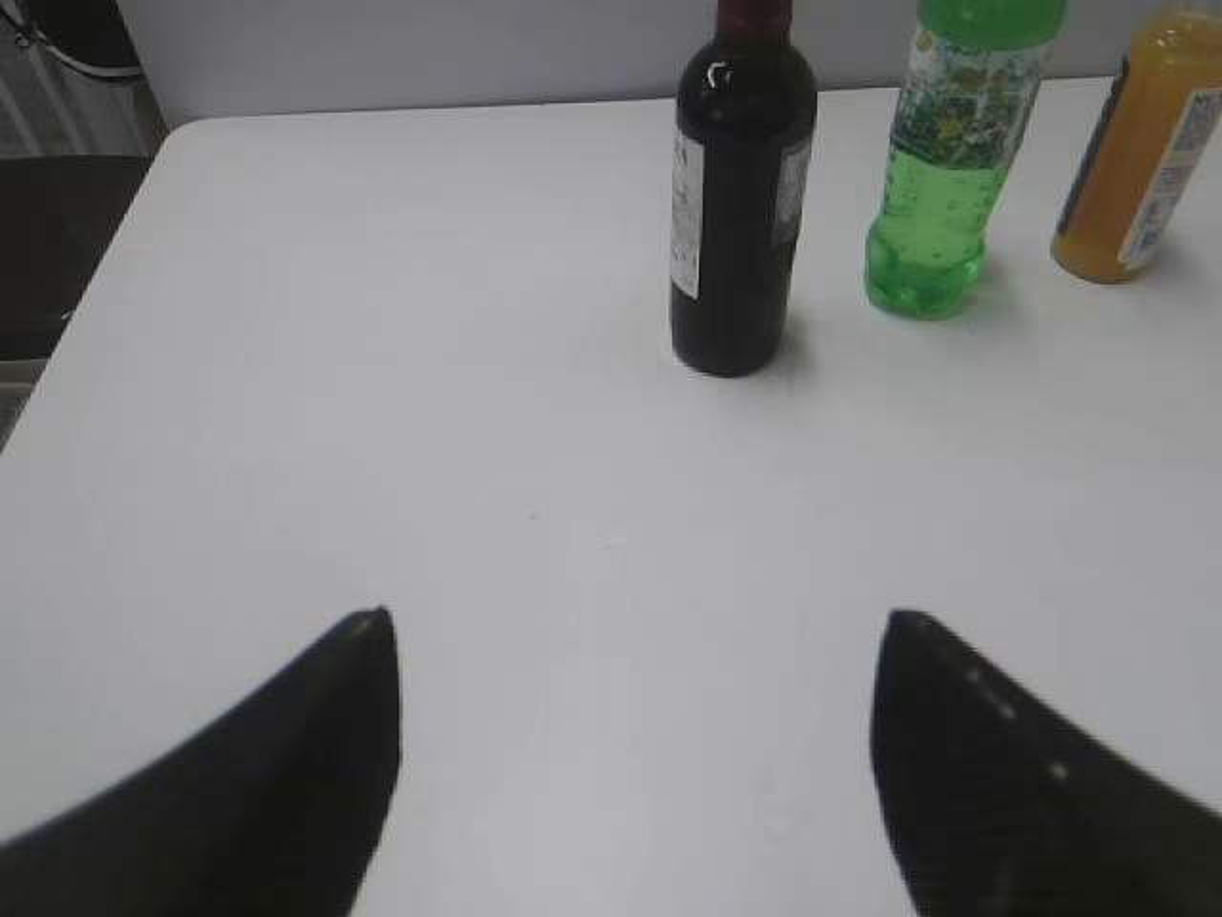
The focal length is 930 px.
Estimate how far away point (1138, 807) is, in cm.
7.5
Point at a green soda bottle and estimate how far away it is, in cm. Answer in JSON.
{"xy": [946, 163], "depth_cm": 43.7}
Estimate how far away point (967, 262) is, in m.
0.481
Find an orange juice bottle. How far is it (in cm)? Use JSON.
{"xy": [1131, 163], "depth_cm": 46.3}
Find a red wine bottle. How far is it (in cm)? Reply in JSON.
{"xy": [741, 191], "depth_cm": 39.0}
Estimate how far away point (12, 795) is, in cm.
32.6
